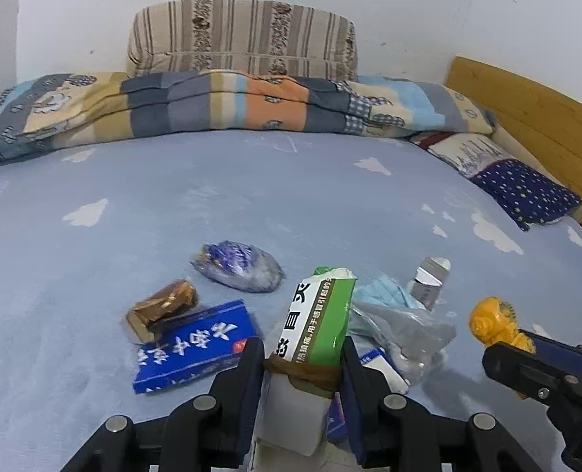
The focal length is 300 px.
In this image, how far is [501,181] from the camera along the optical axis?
2.174 ft

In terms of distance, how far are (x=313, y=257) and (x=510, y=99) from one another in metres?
1.175

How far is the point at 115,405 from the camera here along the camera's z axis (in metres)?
0.176

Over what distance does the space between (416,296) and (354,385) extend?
0.774ft

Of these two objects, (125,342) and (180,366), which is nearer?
(180,366)

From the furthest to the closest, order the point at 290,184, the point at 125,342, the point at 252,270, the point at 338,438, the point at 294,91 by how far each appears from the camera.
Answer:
the point at 294,91 → the point at 290,184 → the point at 252,270 → the point at 125,342 → the point at 338,438

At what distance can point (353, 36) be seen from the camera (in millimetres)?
901

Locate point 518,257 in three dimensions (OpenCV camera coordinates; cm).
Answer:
(42.5, 2.7, 43.9)

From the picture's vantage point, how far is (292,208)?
450 mm

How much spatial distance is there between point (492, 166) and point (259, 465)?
3.014 feet

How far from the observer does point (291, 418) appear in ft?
0.305

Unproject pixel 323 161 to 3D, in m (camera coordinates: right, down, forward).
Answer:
(0.071, -0.163, 0.635)

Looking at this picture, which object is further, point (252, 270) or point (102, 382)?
point (252, 270)

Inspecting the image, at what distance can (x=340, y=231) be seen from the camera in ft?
1.363

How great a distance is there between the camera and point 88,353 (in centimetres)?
20.7

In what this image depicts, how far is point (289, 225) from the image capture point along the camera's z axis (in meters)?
0.412

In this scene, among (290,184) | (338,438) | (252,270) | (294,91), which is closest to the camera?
(338,438)

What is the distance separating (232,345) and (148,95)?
718 mm

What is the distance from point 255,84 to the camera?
726 millimetres

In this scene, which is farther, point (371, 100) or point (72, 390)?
point (371, 100)

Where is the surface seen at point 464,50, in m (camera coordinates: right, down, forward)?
(0.841, -0.965, 1.087)

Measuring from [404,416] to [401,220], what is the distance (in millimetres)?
443

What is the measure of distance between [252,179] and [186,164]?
147 mm
